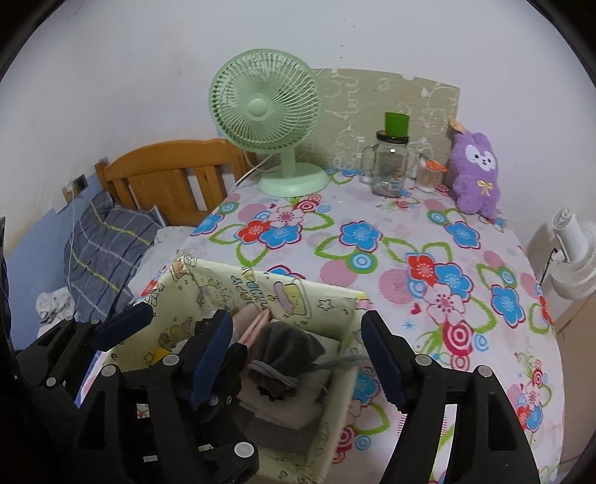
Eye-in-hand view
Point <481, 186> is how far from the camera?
37.2 centimeters.

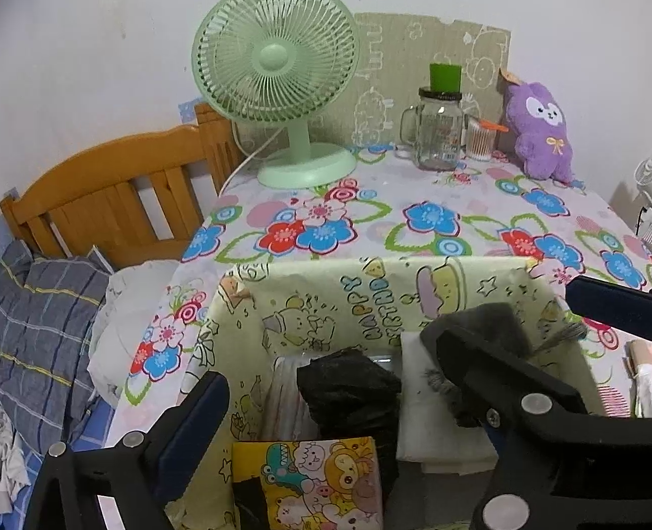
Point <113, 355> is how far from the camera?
36.5 centimeters.

